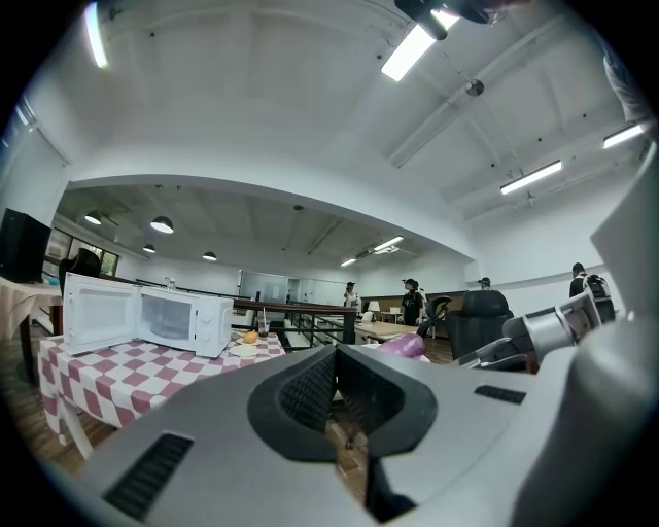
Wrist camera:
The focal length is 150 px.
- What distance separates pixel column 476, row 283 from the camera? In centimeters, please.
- 288.6 centimeters
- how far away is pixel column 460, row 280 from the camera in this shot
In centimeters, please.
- 325.7 centimeters
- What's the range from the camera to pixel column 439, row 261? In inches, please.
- 155.1 inches
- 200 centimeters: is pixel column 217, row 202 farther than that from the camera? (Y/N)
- Y
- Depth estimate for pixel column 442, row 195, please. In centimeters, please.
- 272.8 centimeters
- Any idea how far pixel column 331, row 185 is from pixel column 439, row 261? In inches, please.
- 152.8 inches
